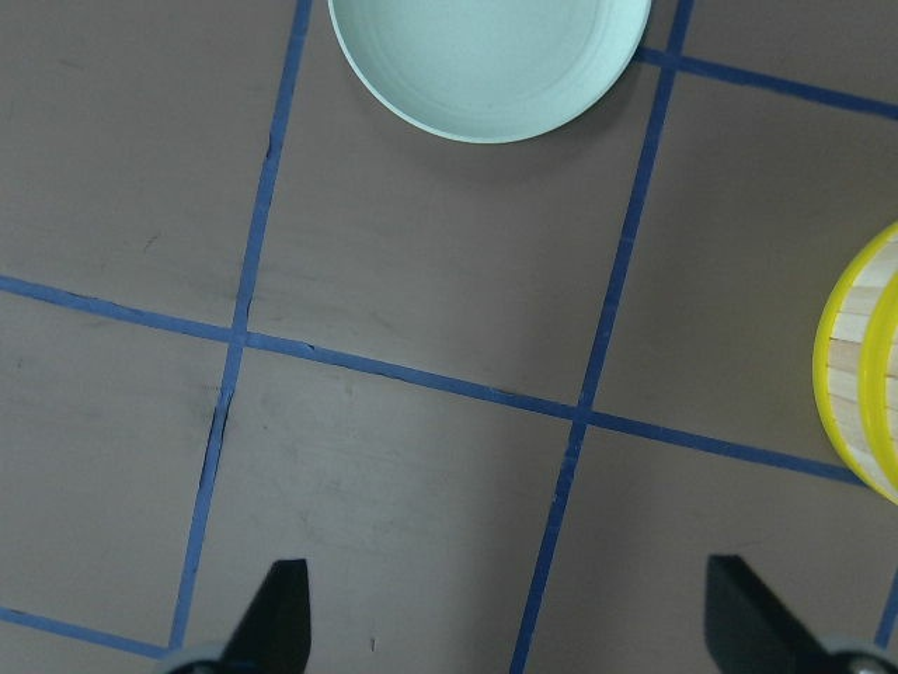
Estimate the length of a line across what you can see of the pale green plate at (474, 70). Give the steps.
Actual size ≈ 16.4 cm
Edge pixels: (355, 71), (622, 71)
Size in pixels = 622 - 355 = 267 px
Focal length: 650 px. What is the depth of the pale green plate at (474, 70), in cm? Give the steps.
Depth = focal length × actual size / size in pixels = 650 × 16.4 / 267 = 39.9 cm
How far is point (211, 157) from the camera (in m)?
0.435
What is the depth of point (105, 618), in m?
0.466
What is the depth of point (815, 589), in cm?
44.6
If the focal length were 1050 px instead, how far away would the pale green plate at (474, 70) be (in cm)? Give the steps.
Depth = focal length × actual size / size in pixels = 1050 × 16.4 / 267 = 64.5 cm
